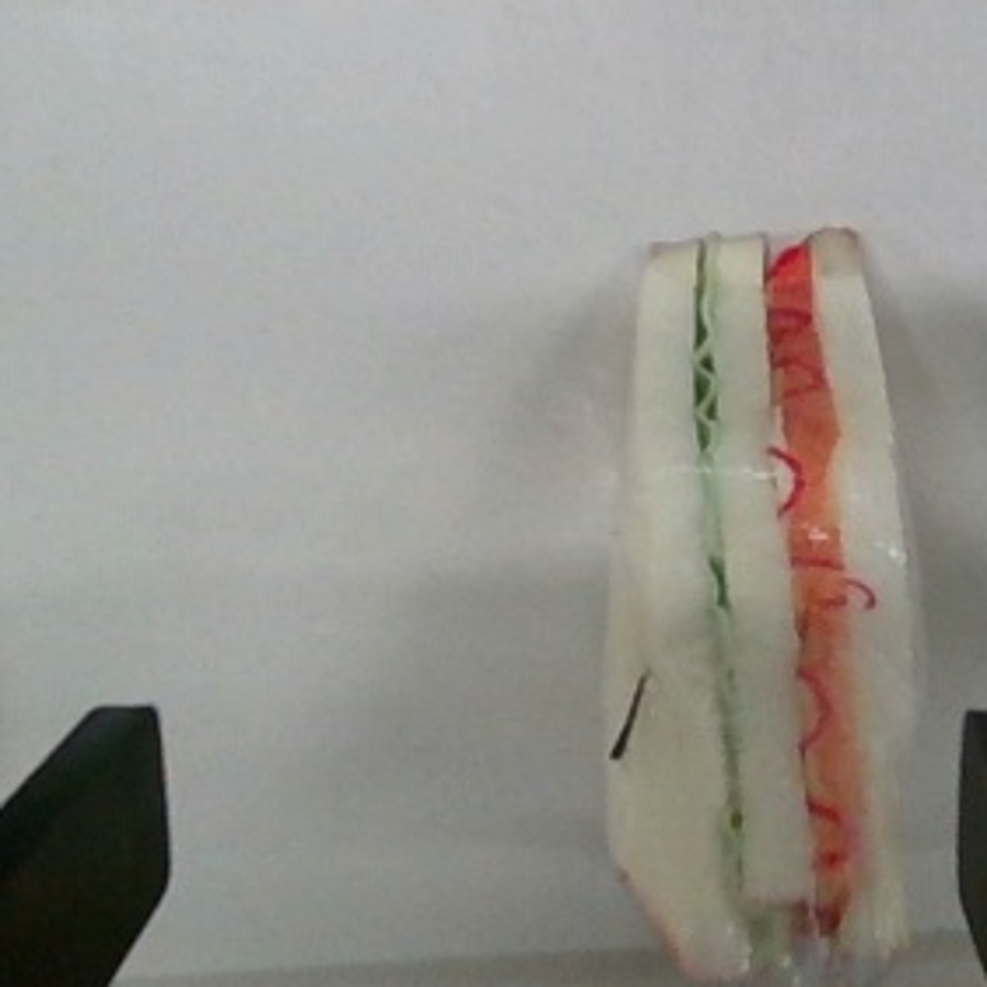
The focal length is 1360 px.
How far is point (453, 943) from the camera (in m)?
0.329
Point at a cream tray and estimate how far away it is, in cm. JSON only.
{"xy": [246, 313], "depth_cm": 30.5}
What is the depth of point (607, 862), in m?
0.326
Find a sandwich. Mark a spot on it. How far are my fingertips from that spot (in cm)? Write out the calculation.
Where the fingertips would meet: pixel (573, 729), depth ≈ 16.3 cm
Sandwich: pixel (764, 628), depth ≈ 24.4 cm
Ahead = object depth - fingertip depth = 24.4 - 16.3 = 8.1 cm
Right of the fingertips ≈ 2.8 cm
Down from the fingertips ≈ 0.7 cm
Total distance = √(ahead² + right² + down²) = √(8.1² + 2.8² + 0.7²) = 8.6 cm
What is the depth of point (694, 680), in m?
0.241
